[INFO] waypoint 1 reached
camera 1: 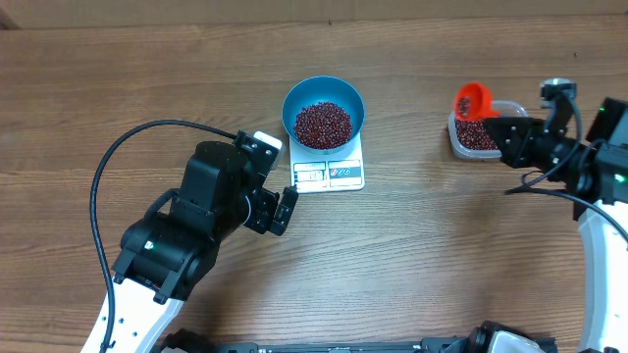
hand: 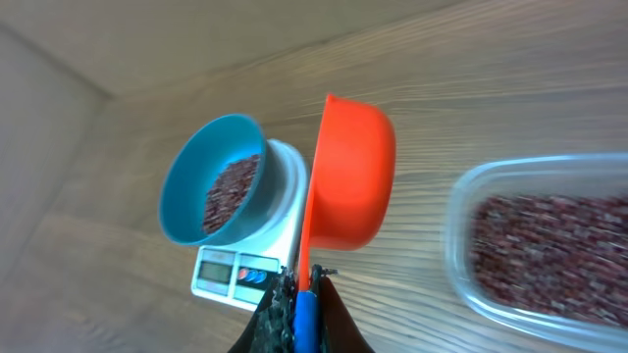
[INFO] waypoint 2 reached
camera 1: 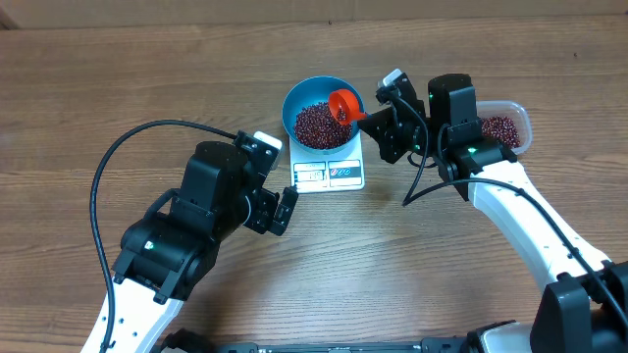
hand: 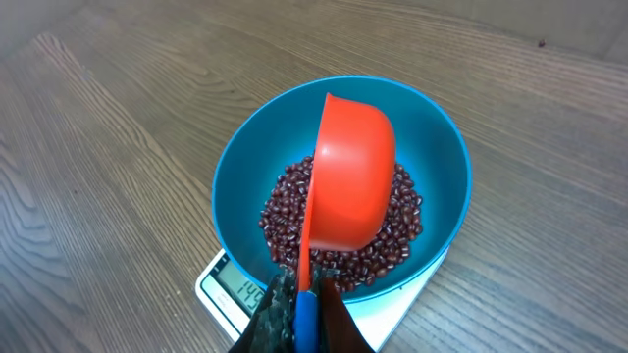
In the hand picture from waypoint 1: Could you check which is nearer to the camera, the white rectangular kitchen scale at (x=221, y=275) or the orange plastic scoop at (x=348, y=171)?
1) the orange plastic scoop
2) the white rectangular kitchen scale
1)

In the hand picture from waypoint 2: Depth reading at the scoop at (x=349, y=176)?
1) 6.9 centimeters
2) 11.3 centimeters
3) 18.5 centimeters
2)

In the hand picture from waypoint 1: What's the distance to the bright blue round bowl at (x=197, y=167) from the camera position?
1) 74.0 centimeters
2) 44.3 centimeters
2)

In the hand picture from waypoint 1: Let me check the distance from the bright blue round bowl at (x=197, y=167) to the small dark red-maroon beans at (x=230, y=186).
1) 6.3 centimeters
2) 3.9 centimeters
1)

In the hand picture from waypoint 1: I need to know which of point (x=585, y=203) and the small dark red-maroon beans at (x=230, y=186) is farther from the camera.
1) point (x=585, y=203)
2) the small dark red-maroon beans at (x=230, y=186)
2)

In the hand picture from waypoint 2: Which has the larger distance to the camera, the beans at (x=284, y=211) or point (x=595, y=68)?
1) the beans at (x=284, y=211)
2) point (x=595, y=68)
2)

